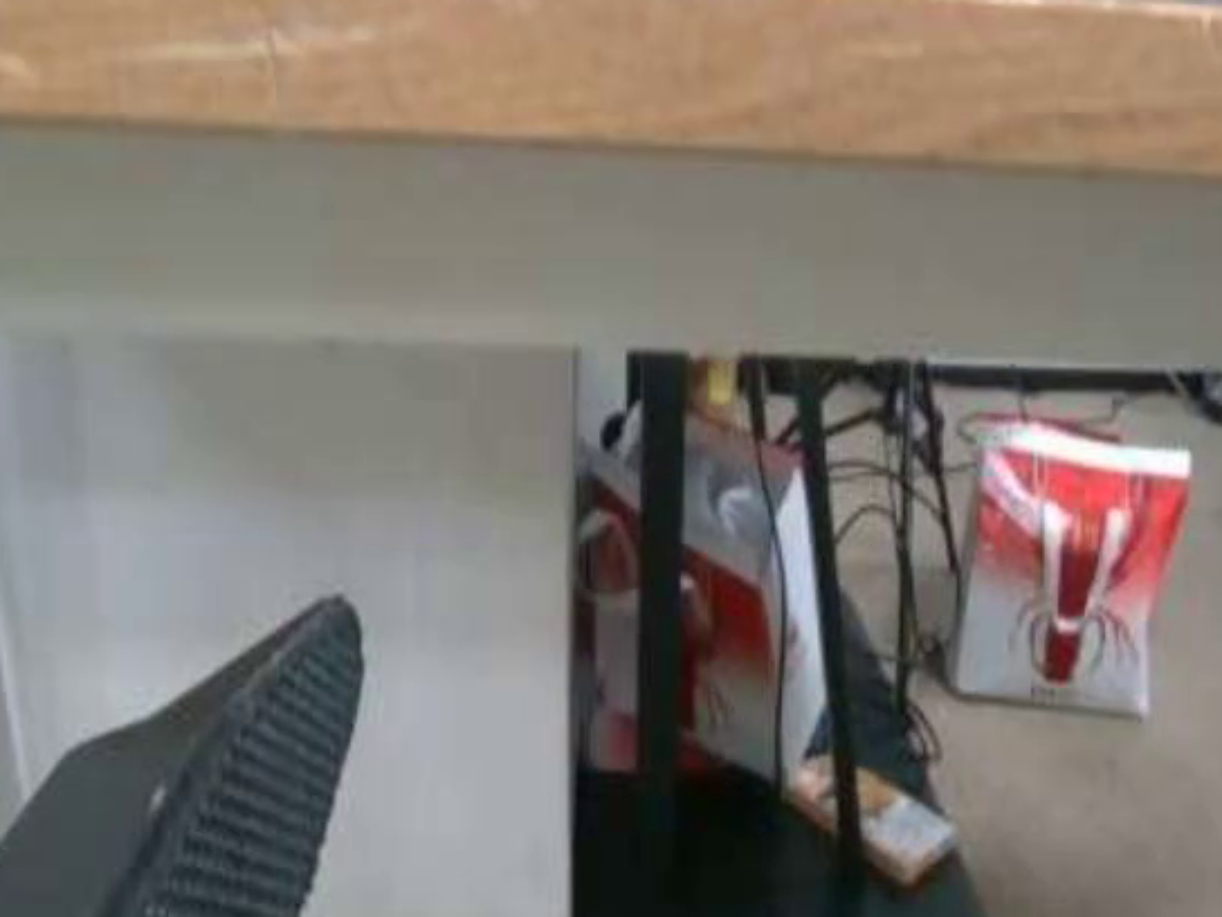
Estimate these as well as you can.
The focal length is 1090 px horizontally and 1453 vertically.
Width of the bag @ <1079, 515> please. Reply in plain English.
To fit around the bag @ <1079, 515>, the fingers should spread 277 millimeters.
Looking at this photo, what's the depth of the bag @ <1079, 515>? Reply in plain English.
The bag @ <1079, 515> sits 1550 millimeters from the camera.
